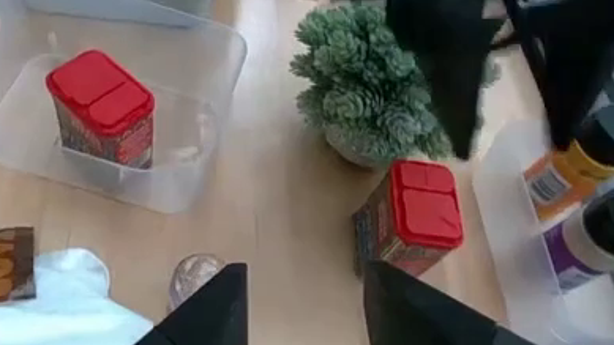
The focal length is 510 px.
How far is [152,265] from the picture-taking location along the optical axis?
1.187 feet

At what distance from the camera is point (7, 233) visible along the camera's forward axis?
33.3 centimetres

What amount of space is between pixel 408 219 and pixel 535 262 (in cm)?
11.7

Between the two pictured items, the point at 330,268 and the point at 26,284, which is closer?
the point at 26,284

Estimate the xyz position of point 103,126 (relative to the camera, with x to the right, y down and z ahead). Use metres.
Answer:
(-0.132, -0.030, 0.321)

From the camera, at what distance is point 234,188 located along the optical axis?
0.417 m

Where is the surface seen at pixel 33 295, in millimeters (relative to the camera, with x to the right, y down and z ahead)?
(-167, 75, 294)

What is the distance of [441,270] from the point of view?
42.7 cm

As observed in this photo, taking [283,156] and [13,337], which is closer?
[13,337]

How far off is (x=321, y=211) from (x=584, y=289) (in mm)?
233

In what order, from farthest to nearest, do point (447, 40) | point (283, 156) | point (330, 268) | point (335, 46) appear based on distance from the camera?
point (283, 156), point (330, 268), point (335, 46), point (447, 40)

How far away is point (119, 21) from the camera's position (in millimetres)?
448

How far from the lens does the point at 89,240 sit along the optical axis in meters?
0.358

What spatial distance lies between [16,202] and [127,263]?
0.316 ft

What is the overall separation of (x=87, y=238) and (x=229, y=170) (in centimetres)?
12.7

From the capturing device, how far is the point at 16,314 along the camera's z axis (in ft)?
0.879

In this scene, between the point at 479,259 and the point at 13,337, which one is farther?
the point at 479,259

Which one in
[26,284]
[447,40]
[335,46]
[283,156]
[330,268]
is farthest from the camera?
[283,156]

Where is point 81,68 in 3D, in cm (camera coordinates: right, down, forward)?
(-15.3, -7.1, 33.6)

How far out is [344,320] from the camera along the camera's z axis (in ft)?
1.244

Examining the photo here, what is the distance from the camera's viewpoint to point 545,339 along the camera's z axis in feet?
1.244

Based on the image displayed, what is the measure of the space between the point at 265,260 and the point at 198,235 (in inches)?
2.18

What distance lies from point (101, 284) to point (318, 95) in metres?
0.213
